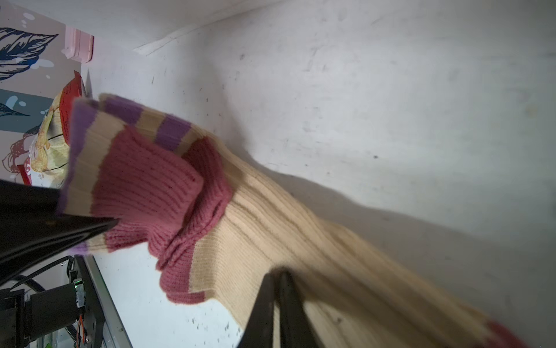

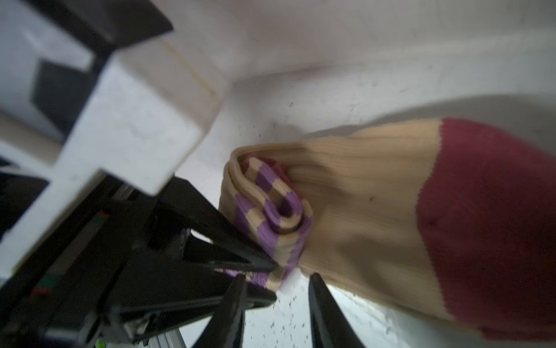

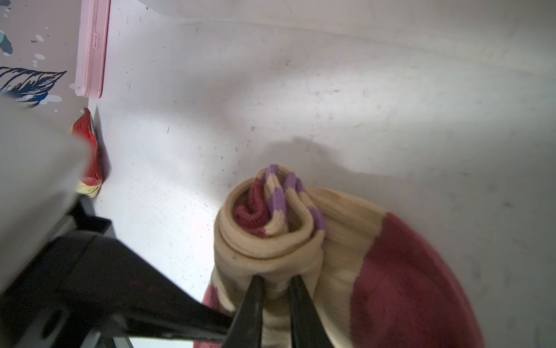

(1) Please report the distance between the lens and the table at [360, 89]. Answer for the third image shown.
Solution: Approx. 9.7 cm.
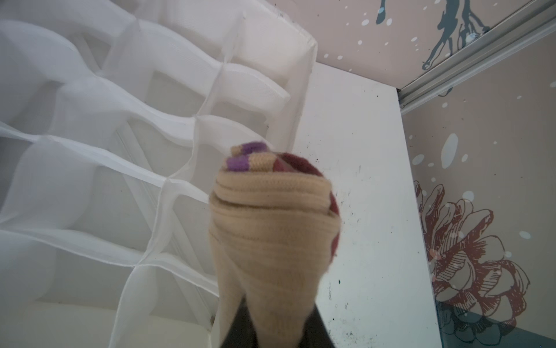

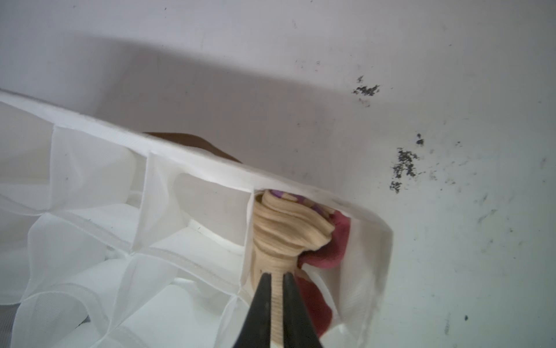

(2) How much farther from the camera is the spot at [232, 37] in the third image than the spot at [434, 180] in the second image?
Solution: 7.6 cm.
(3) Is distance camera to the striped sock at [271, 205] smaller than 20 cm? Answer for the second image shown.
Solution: Yes.
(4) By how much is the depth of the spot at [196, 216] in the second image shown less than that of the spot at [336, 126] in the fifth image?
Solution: 12.2 cm.
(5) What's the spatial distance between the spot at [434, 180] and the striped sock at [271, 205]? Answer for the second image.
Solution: Approx. 7.2 cm.
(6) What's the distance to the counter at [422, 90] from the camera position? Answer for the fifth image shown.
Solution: Approx. 22.3 cm.
